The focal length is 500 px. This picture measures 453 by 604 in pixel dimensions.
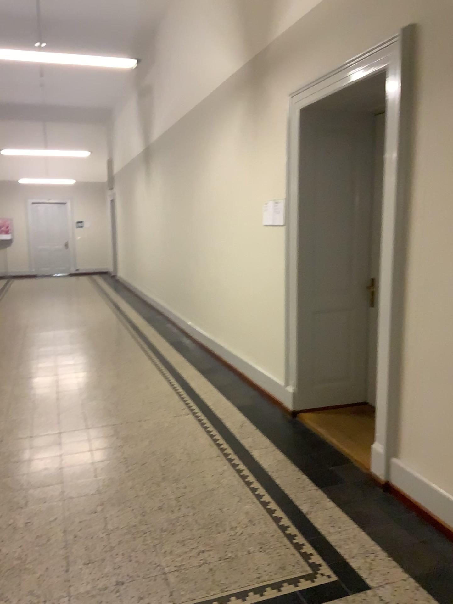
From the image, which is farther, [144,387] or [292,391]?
[144,387]

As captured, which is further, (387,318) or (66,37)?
(66,37)

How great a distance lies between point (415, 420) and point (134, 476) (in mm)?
1662

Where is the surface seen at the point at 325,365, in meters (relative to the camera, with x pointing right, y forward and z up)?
(0.80, 4.04, -0.57)

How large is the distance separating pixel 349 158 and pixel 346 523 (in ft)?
8.49

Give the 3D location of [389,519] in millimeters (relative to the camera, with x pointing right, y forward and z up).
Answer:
(845, 2596, -1154)

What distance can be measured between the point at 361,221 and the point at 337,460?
6.03 ft

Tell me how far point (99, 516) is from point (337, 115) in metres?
3.13

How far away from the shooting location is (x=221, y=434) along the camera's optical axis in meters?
3.64

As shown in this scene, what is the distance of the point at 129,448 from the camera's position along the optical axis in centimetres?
343

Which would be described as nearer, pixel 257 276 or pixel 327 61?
pixel 327 61

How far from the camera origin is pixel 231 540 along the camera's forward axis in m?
2.42

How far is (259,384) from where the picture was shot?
4578 mm

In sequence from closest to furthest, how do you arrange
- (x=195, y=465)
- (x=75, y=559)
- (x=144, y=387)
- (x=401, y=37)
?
(x=75, y=559) → (x=401, y=37) → (x=195, y=465) → (x=144, y=387)

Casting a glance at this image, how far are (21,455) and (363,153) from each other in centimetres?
330

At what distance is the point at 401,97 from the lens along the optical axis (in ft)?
8.69

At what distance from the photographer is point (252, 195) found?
4.68m

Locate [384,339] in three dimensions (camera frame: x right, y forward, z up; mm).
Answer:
(891, 2818, -249)

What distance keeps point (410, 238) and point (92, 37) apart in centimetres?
316

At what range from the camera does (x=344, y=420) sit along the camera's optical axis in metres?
3.83

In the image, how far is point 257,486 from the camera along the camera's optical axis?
2916 mm

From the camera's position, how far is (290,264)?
152 inches

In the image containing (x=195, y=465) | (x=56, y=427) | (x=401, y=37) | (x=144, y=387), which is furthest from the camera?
(x=144, y=387)
